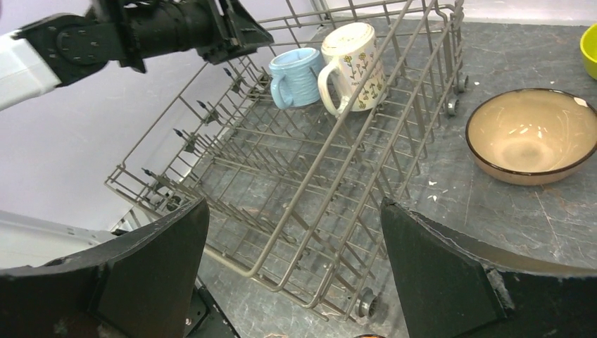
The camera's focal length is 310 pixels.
Operator: If you read the photo like a line of English text, does the tan bowl at pixel x=531, y=127 come after or before the middle?
Robot: after
Operator: If only the gripper can be moved, which way, right or left, should it go in the camera image to line up with the white patterned mug at pixel x=349, y=47?
Robot: right
Operator: In photo terms, if a rope tied to the tan bowl at pixel x=531, y=127 is pulled leftwards, does the tan bowl at pixel x=531, y=127 move away from the centre or toward the centre?
Robot: toward the centre
